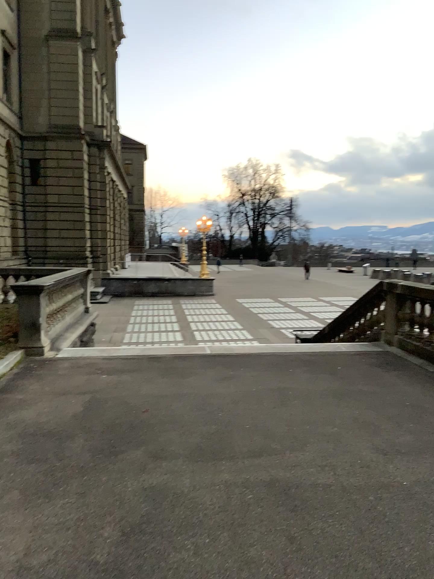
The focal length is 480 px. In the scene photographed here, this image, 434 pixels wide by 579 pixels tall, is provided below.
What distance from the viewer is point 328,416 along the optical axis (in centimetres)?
464

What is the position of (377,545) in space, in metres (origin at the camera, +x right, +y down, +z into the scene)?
(0.89, 1.45, 2.66)

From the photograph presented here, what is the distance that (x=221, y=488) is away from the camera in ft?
10.6

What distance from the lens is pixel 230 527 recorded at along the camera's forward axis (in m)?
2.80

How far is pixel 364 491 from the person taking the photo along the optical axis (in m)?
3.24

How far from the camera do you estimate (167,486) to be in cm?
326

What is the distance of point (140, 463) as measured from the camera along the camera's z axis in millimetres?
3590

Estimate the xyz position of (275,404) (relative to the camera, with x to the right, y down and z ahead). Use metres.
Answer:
(0.62, 1.26, 4.95)

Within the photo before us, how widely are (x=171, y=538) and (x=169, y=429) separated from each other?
1.59 m

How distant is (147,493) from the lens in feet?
10.4

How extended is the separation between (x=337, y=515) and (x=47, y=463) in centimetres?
209

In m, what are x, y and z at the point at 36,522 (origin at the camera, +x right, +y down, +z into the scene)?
(-1.05, 1.40, 2.80)

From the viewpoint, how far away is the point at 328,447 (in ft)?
12.9

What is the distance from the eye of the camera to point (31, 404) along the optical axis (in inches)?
189
